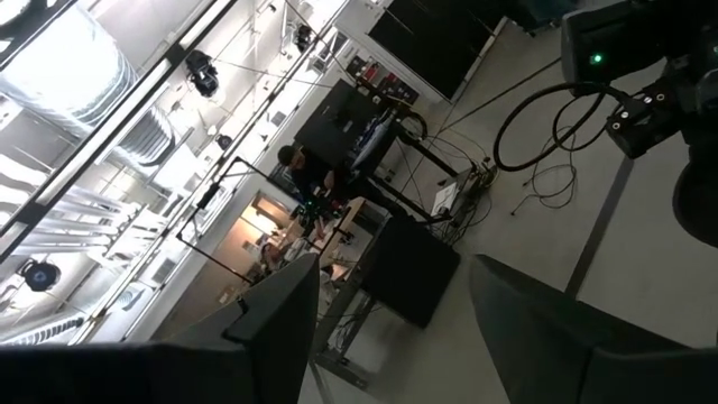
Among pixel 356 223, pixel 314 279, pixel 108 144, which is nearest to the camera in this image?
pixel 314 279

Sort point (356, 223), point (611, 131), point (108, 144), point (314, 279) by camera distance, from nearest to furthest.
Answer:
point (314, 279)
point (611, 131)
point (108, 144)
point (356, 223)

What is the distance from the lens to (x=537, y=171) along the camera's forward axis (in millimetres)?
2529

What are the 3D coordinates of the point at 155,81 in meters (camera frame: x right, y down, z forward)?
(-1.293, -0.774, 2.253)

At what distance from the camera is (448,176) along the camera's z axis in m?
3.551

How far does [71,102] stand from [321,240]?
1.868 meters

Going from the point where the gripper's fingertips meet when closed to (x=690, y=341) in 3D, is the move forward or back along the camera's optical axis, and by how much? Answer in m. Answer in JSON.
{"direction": "forward", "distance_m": 1.050}

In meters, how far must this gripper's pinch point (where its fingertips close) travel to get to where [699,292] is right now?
1.612

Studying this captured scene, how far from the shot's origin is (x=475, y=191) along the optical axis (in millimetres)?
3119

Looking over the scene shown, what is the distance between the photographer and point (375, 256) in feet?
8.417

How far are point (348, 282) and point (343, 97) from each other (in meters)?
1.528

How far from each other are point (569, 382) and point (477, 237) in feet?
9.074

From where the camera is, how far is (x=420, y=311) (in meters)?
2.551

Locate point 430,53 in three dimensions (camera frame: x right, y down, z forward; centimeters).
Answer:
(98.3, -219.5, 523.7)

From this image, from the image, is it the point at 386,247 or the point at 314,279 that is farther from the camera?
the point at 386,247

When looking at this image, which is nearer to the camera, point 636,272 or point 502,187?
point 636,272

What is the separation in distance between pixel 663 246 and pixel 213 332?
72.28 inches

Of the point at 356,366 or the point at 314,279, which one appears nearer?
the point at 314,279

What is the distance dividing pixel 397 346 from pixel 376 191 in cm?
131.4

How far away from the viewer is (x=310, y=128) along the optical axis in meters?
3.022

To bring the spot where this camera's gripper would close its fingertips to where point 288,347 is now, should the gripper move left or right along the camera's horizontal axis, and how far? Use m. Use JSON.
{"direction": "left", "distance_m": 0.025}

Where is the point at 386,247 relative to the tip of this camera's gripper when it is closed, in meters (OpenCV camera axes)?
(0.161, 0.279, 2.463)

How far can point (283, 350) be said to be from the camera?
73 mm

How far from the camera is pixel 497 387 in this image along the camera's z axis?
5.603ft

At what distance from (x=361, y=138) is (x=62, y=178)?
2.052 m

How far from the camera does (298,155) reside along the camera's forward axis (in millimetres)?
3038

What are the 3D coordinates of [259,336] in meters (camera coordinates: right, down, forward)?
(-0.017, 0.022, 0.061)
